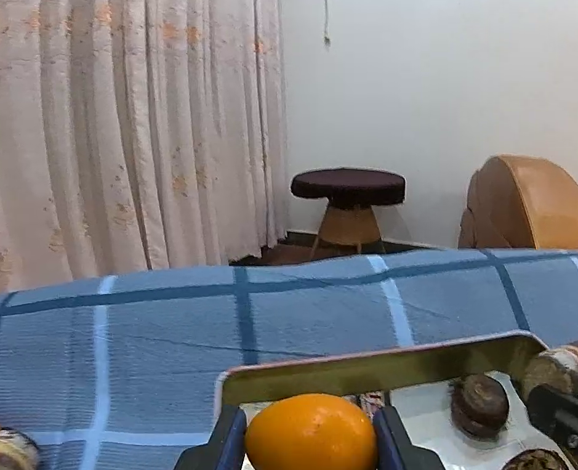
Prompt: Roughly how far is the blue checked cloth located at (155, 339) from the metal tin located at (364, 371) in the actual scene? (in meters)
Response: That's roughly 0.138 meters.

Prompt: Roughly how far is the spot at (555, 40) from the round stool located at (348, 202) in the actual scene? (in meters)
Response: That's roughly 1.707 meters.

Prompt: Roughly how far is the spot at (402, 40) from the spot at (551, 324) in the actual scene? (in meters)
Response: That's roughly 2.280 meters.

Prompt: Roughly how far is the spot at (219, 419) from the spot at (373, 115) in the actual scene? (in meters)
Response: That's roughly 2.405 meters.

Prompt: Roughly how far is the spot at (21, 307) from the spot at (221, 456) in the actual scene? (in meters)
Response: That's roughly 0.258 meters.

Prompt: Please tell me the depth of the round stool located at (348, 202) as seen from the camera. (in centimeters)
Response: The depth is 196.5 centimeters.

